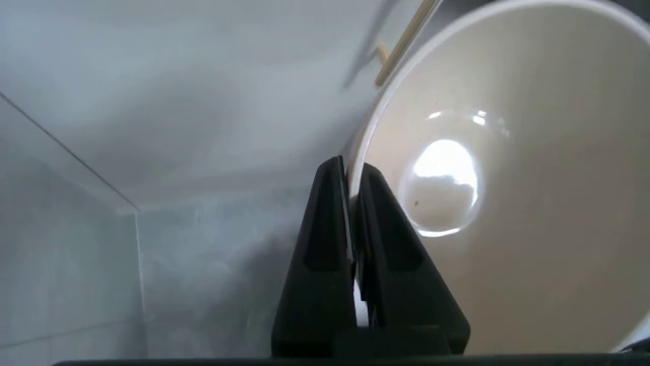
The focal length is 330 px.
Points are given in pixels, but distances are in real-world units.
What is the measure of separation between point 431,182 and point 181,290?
0.73 meters

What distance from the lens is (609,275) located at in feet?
0.42

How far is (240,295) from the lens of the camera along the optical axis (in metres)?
0.77

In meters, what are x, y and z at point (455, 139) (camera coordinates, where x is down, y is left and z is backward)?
(-0.023, -0.063, -0.158)

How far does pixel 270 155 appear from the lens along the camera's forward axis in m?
0.59

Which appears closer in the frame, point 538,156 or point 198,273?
point 538,156

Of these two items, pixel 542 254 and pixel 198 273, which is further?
pixel 198 273

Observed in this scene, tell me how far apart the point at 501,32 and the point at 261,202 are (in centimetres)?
75.3

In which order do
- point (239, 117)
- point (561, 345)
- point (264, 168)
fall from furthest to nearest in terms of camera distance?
1. point (264, 168)
2. point (239, 117)
3. point (561, 345)

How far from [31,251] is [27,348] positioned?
10.2cm

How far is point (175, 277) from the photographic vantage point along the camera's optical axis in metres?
0.74

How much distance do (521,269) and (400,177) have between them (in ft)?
0.23

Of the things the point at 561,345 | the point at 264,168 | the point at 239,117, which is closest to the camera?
the point at 561,345

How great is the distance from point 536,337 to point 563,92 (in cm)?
10.1

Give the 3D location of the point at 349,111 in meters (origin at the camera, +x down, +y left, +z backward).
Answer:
(-0.115, -0.038, -0.495)

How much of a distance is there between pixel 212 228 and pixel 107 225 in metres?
0.23

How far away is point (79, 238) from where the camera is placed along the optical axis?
1.598 ft

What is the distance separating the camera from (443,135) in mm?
156

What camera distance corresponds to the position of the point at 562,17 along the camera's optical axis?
10.7 centimetres

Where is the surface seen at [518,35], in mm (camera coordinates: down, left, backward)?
(-55, -70, -118)

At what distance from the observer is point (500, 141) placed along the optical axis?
15.7 centimetres

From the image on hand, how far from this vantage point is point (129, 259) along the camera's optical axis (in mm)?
675

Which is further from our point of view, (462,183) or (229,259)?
(229,259)
